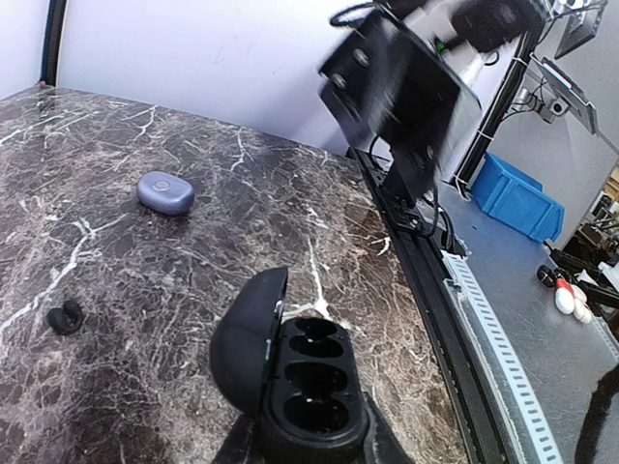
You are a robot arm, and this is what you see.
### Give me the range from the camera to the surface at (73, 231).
250 mm

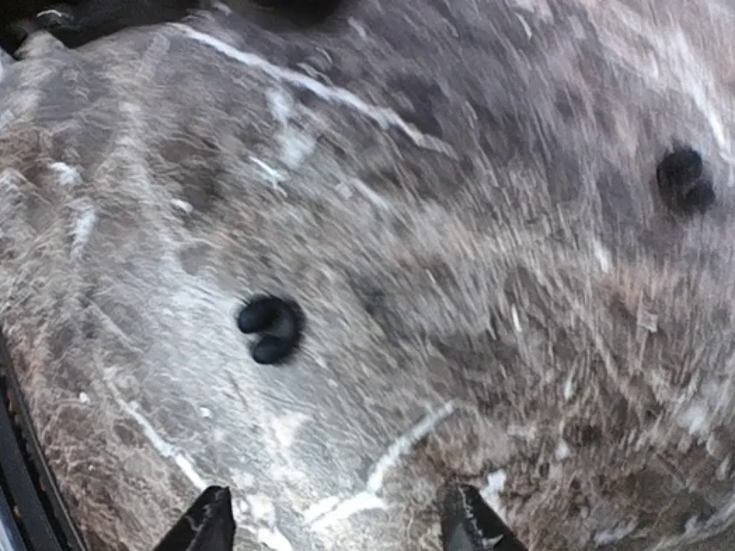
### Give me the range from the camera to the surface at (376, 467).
162 mm

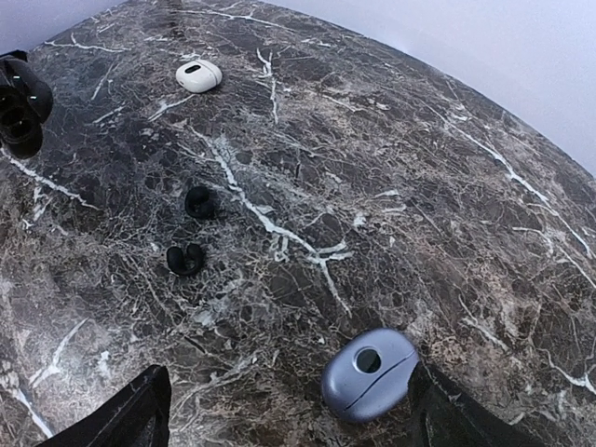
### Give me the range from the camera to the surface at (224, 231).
236 mm

